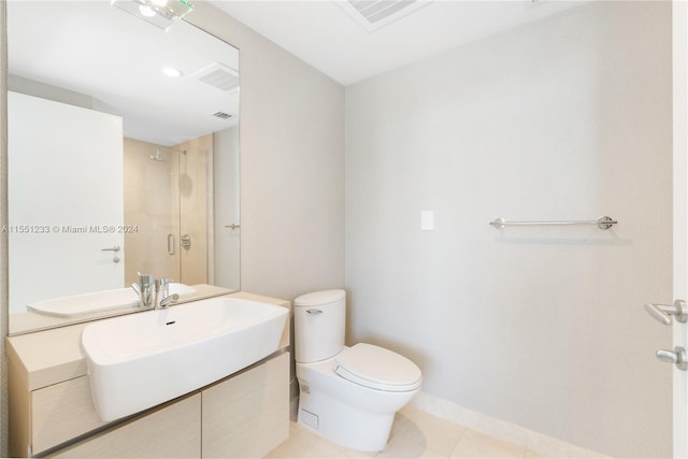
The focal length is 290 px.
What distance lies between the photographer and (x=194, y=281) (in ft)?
4.62

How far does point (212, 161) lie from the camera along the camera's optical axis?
1469 mm

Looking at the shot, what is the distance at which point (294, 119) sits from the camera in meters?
1.82

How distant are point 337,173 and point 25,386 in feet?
5.89

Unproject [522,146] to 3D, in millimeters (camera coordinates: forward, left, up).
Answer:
(1541, -947, 438)

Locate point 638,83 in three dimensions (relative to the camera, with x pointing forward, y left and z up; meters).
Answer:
(1.28, -1.29, 0.64)

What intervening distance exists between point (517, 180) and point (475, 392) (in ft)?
4.05

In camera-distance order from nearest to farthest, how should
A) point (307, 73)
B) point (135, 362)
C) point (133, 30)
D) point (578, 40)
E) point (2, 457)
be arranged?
1. point (135, 362)
2. point (2, 457)
3. point (133, 30)
4. point (578, 40)
5. point (307, 73)

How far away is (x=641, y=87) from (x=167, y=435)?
2.28 meters

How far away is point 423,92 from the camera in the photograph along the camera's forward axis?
6.07ft

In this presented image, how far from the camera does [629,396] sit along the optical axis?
132 cm

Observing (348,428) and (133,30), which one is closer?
(133,30)

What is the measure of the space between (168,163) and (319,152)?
953mm

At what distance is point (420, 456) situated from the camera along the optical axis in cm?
149

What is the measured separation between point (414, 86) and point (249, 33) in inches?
40.1

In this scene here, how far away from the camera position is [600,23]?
136 centimetres

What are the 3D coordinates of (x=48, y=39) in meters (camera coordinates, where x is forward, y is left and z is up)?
(1.02, 1.03, 0.66)

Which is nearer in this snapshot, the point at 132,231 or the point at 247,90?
the point at 132,231

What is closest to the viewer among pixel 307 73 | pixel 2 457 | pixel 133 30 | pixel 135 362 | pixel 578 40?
pixel 135 362

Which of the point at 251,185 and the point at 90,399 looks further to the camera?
the point at 251,185

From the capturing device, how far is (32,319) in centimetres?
97

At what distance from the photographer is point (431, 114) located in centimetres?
182

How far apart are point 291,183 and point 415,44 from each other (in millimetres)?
1089
